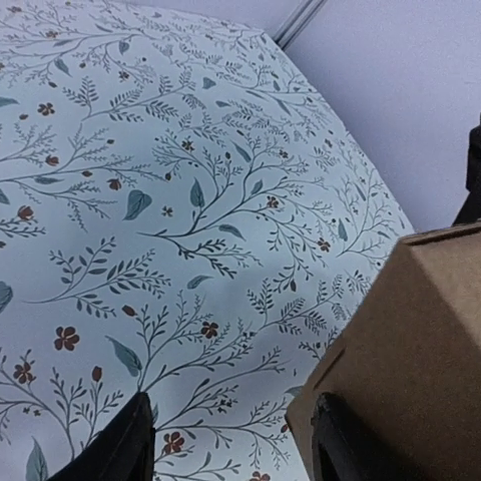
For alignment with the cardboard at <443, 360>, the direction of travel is right.
